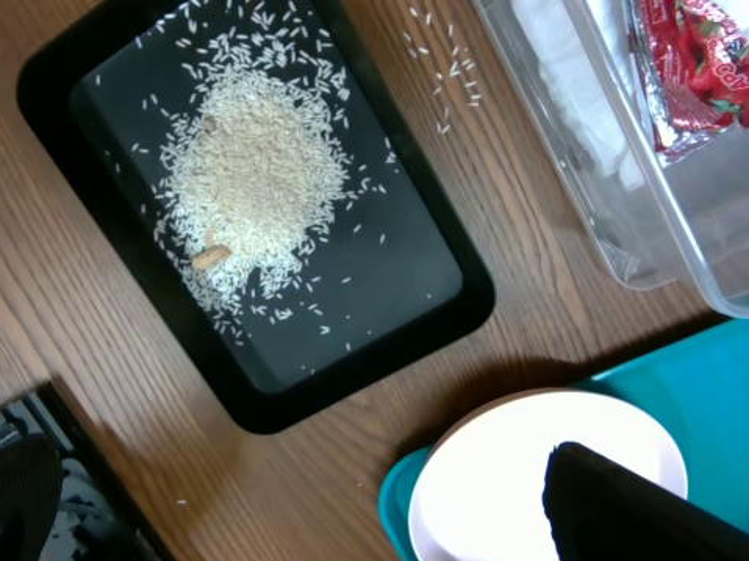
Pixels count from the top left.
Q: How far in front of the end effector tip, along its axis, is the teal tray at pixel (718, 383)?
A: 20.9 centimeters
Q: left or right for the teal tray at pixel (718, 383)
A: Right
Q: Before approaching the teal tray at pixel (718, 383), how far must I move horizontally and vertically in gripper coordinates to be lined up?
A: 28.4 centimeters right, 14.1 centimeters down
